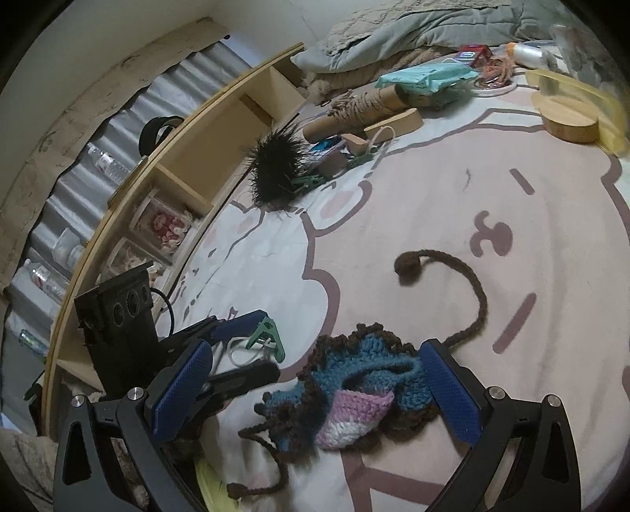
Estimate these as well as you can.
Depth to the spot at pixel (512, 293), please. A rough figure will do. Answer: 0.09 metres, roughly.
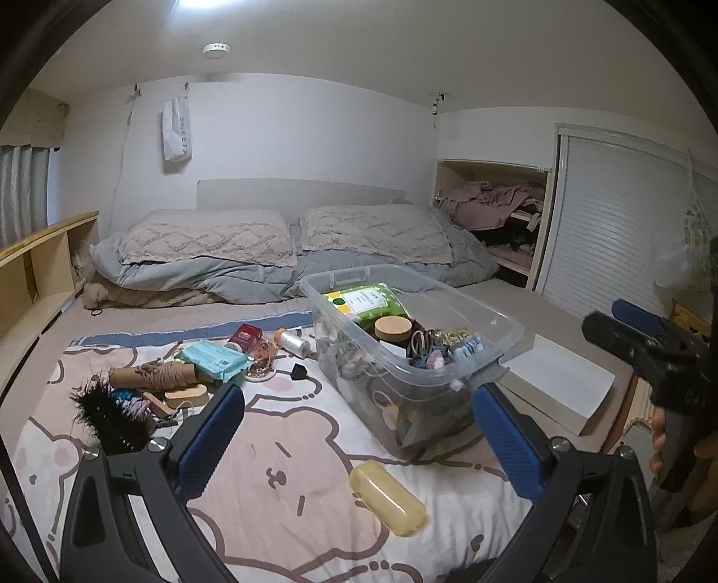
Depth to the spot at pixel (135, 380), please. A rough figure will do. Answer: 0.39 metres, roughly.
